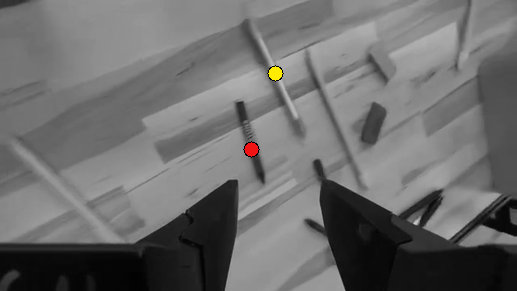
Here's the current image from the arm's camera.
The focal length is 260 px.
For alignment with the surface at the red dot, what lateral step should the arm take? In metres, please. Left 0.020 metres.
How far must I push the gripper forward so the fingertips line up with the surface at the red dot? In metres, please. 0.155 metres.
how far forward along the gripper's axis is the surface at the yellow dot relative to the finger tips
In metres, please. 0.178 metres.
